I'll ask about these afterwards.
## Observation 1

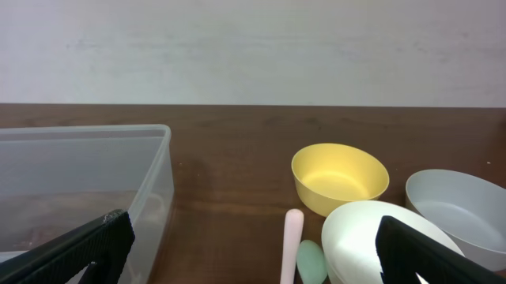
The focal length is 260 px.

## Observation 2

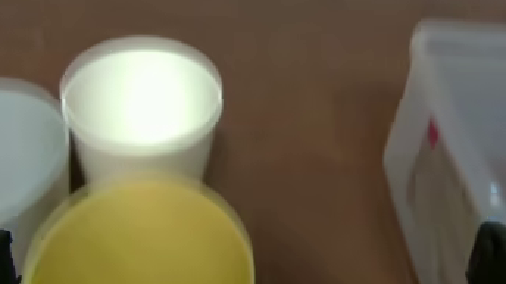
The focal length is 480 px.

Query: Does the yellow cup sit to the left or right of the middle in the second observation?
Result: left
